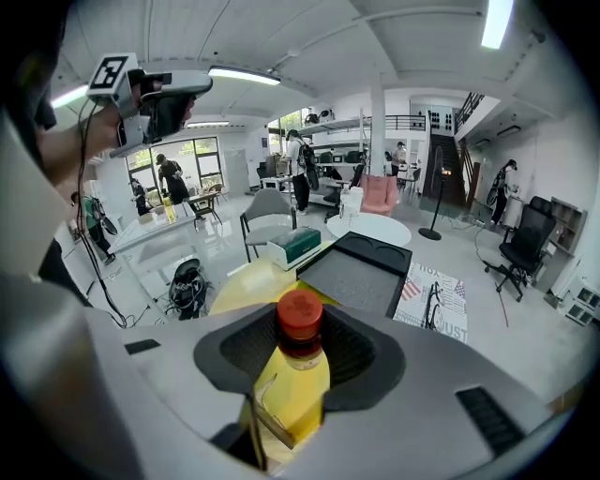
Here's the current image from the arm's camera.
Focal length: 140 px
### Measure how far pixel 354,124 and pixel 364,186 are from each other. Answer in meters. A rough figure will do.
Roughly 1.37 meters.

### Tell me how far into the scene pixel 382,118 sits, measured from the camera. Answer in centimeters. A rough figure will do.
Roughly 200 centimeters.

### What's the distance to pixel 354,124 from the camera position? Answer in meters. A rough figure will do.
Roughly 2.31 meters.

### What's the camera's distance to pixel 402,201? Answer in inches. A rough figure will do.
Roughly 110 inches.

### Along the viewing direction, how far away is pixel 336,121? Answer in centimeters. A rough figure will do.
Roughly 226 centimeters.

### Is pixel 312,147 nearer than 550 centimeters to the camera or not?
Yes.

